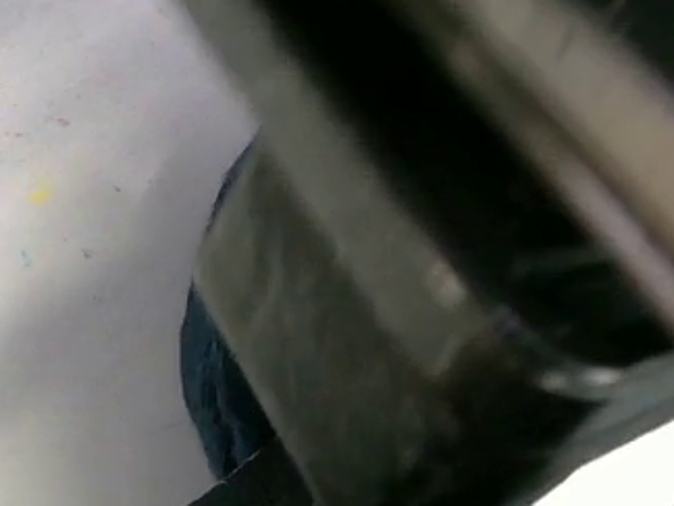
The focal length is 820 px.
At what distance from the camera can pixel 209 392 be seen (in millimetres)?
135

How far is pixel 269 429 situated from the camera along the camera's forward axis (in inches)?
4.98

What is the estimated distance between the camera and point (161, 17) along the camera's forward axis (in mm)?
140

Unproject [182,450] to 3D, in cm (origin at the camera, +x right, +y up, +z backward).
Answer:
(-2.6, -3.4, -14.1)

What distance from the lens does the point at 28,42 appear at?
0.13m

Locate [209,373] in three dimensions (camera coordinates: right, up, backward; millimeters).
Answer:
(-20, -20, -134)

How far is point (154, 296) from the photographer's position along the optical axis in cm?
13.9

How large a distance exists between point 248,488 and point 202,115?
0.08m

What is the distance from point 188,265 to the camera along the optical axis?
0.466 ft

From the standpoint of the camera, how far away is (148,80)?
138mm

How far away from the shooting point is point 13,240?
12.7 centimetres

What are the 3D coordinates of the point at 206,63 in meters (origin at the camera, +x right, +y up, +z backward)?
(-0.022, 0.033, -0.144)

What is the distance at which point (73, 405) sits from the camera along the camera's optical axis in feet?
0.43
